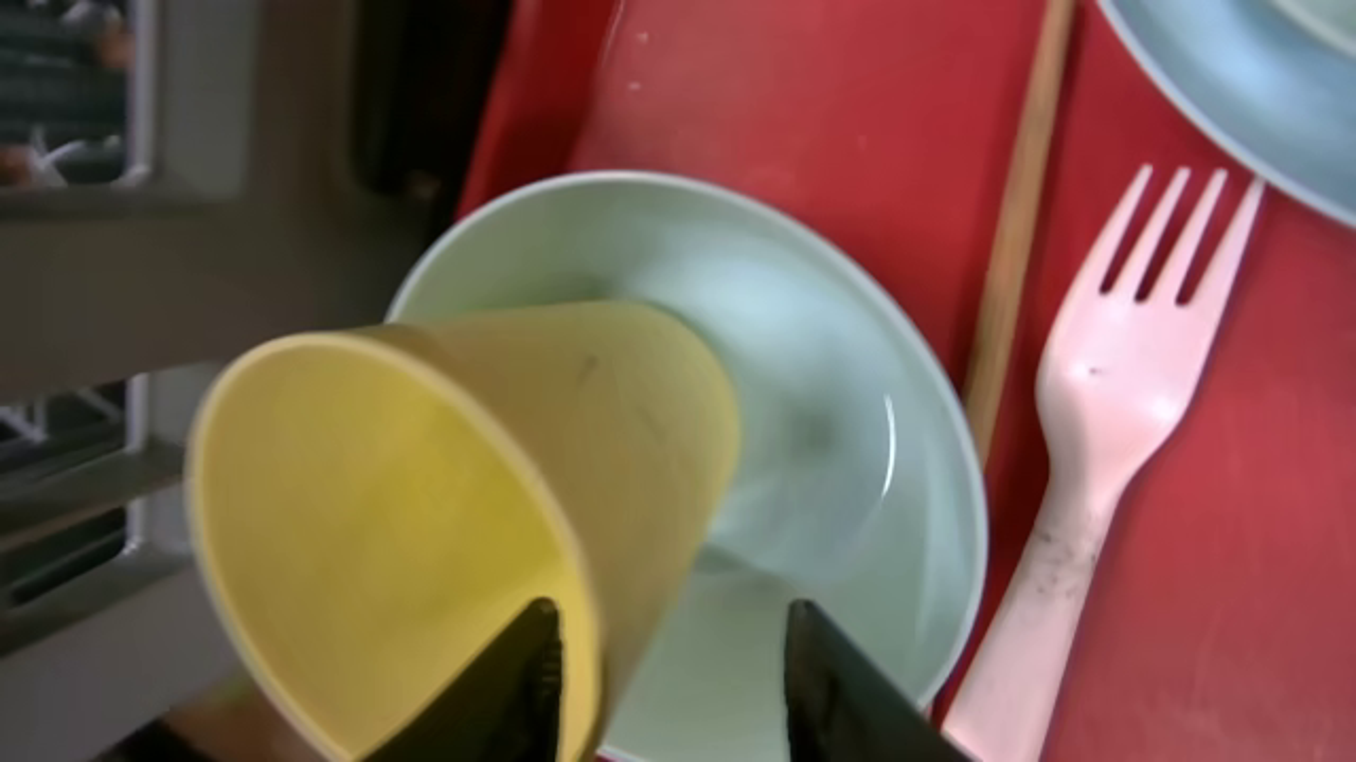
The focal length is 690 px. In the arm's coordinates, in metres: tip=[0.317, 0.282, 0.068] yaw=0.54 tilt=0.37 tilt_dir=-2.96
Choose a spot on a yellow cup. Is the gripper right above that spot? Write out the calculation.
Yellow cup: at (354, 542)
Spot straight below the gripper: (670, 631)
Error right in the image: about -0.056 m
Error up in the image: about 0.002 m
Image right, in the arm's axes = (cos(yaw), sin(yaw)) = (cos(0.54), sin(0.54)) = (0.858, 0.514)
Image up, in the arm's axes = (-sin(yaw), cos(yaw)) = (-0.514, 0.858)
Move = error right * image right + error up * image up = -0.056 * (0.858, 0.514) + 0.002 * (-0.514, 0.858) = (-0.049, -0.027) m
Target = tip + move = (0.317, 0.282) + (-0.049, -0.027) = (0.268, 0.255) m
Distance to move = sqrt((-0.049)^2 + (-0.027)^2) = 0.056 m
Lined up (within 0.02 m)? 0.056 >= 0.02, so no
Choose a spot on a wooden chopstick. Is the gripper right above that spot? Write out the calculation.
Wooden chopstick: at (1001, 303)
Spot straight below the gripper: (670, 631)
Error right in the image: about 0.042 m
Error up in the image: about 0.037 m
Image right, in the arm's axes = (cos(yaw), sin(yaw)) = (cos(0.54), sin(0.54)) = (0.858, 0.514)
Image up, in the arm's axes = (-sin(yaw), cos(yaw)) = (-0.514, 0.858)
Move = error right * image right + error up * image up = 0.042 * (0.858, 0.514) + 0.037 * (-0.514, 0.858) = (0.017, 0.053) m
Target = tip + move = (0.317, 0.282) + (0.017, 0.053) = (0.334, 0.335) m
Distance to move = sqrt(0.017^2 + 0.053^2) = 0.056 m
Lined up (within 0.02 m)? 0.056 >= 0.02, so no
